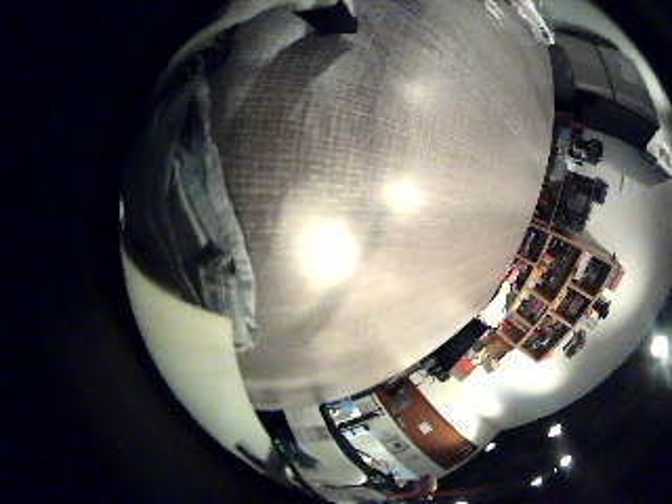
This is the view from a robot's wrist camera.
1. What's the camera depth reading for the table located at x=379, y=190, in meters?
About 0.075 meters.
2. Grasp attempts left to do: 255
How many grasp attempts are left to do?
There are 255 grasp attempts left to do.
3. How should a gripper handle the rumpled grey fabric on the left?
Pinch a fold of it gently and lift slowly so it doesn't snag or drag.
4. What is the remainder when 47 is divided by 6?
The remainder is 5.
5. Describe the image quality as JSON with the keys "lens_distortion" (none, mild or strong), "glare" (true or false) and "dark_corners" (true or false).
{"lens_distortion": "strong", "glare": true, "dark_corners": true}
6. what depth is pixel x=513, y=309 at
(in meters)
Roughly 1.478 meters from the viewpoint.
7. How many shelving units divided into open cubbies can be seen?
There is one shelving unit with open cubbies.
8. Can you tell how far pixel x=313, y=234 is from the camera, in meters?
Roughly 0.065 meters.
